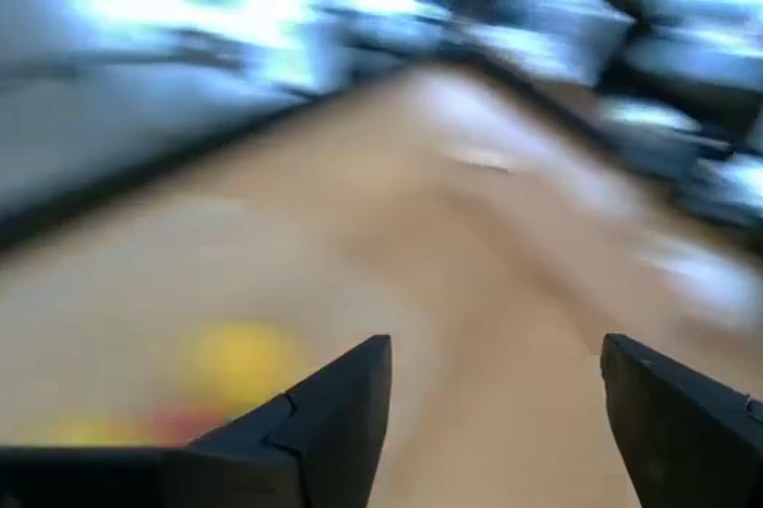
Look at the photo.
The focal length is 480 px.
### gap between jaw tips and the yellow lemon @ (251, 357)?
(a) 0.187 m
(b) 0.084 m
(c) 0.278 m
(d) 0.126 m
a

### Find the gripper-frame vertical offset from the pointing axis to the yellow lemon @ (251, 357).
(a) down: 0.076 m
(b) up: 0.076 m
a

